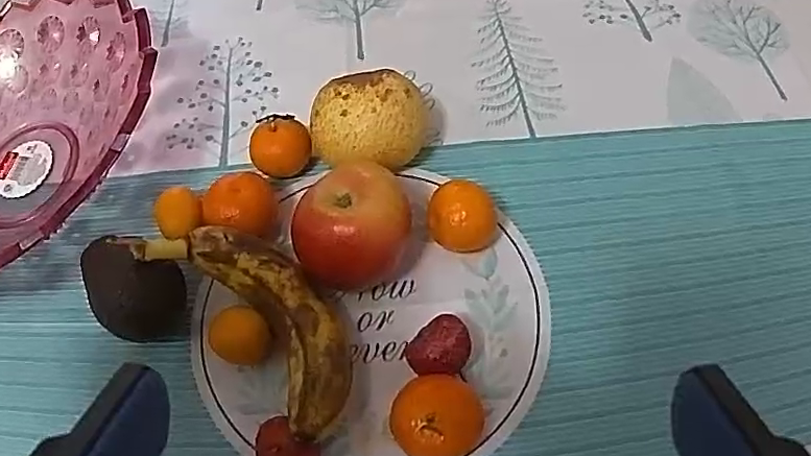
Question: If you start at the white plate at (501, 306) and move toward the red apple in the picture, do you go down or up?
Answer: up

Question: To put the spotted banana where the dark avocado is, should it go right or left in the photo?
Answer: left

Question: In image coordinates, must the spotted banana move up or down to reach the yellow pear?
Answer: up

